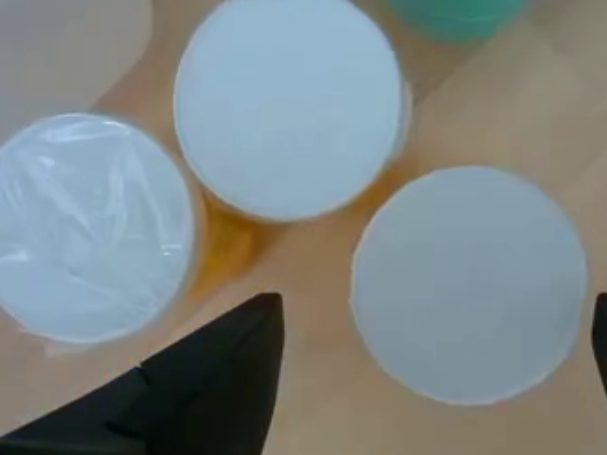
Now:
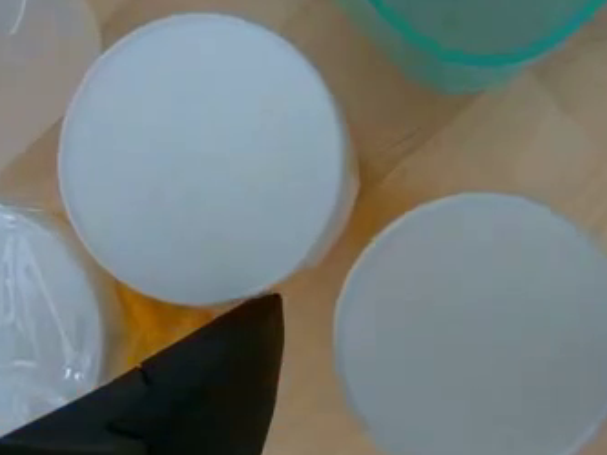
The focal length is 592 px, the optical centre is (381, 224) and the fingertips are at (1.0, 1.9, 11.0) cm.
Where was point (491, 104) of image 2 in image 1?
[496, 49]
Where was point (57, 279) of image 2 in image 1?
[157, 176]
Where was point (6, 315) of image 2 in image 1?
[116, 204]
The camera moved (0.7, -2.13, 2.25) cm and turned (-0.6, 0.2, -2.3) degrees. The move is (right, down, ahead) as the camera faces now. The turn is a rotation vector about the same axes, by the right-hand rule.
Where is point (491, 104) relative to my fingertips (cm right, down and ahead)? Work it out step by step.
In image 1: (496, 49)
Lens distortion: small
Without the rotation = (496, 49) rotated by (0.6, -0.2, 2.3) degrees = (501, 47)
Shift in y = 47 − 104 = -57 px
Pixels from centre = 47 − 224 = -177 px
Depth = (focal length × move down − pixels from centre × move ahead) / shift = (592 × (-2.13) − (-177) × 2.25) / (-57) = (-1260.96 − (-398.25)) / (-57) = -862.71 / (-57) = 15.1 cm
Right of the camera = (x − centre x) × depth / focal length = (491 − 381) × 15.1 / 592 = 2.8 cm
Down from the camera = (y − centre y) × depth / focal length = (104 − 224) × 15.1 / 592 = -3.1 cm
From the fingertips = (right, down, depth) − fingertips = (2.8, -3.1, 15.1) − (1.0, 1.9, 11.0) = (1.8, -5.0, 4.1) cm
Between the fingers? no
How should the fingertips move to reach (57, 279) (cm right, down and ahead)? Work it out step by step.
In image 1: (157, 176)
Lens distortion: small
Without the rotation = (157, 176) rotated by (0.6, -0.2, 2.3) degrees = (157, 161)
Shift in y = 161 − 279 = -118 px
Pixels from centre = 161 − 224 = -63 px
Depth = (focal length × move down − pixels from centre × move ahead) / shift = (592 × (-2.13) − (-63) × 2.25) / (-118) = (-1260.96 − (-141.75)) / (-118) = -1119.21 / (-118) = 9.5 cm
Right of the camera = (x − centre x) × depth / focal length = (57 − 381) × 9.5 / 592 = -5.2 cm
Down from the camera = (y − centre y) × depth / focal length = (279 − 224) × 9.5 / 592 = 0.9 cm
From the fingertips = (right, down, depth) − fingertips = (-5.2, 0.9, 9.5) − (1.0, 1.9, 11.0) = (-6.2, -1.0, -1.5) cm
Between the fingers? no
